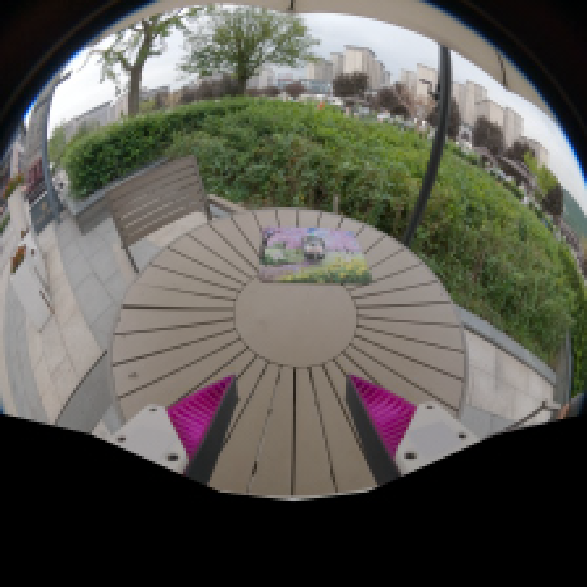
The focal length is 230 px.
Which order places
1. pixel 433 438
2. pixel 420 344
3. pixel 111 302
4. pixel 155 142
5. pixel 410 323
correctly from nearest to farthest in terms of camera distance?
pixel 433 438, pixel 420 344, pixel 410 323, pixel 111 302, pixel 155 142

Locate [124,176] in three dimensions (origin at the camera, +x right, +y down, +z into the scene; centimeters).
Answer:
(-242.2, -165.5, 224.3)

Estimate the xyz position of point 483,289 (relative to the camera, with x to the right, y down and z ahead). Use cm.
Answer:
(161.7, -2.6, 144.4)

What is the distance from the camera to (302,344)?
414 mm

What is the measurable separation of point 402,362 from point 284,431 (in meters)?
0.253

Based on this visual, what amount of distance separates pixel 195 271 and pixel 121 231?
2.123 feet

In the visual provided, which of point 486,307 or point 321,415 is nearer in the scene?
point 321,415

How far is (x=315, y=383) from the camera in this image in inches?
14.39

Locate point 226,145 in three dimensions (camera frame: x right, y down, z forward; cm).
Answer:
(-75.6, -165.5, 210.8)

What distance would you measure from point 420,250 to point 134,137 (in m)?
3.744

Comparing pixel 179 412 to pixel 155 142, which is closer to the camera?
pixel 179 412

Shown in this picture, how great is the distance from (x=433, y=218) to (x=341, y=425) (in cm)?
170.3

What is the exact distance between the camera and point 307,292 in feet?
1.639

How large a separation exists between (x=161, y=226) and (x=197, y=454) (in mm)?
1113

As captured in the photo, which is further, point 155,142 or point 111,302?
point 155,142

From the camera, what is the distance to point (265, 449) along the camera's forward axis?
28.5 centimetres

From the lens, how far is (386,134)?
6.243 ft

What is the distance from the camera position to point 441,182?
143.1 centimetres

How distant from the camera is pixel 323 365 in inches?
15.39

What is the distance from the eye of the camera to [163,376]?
0.343 meters

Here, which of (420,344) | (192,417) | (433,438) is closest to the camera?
(433,438)

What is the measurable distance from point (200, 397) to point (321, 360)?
11.89 inches

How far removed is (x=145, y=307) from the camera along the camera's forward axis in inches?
17.08
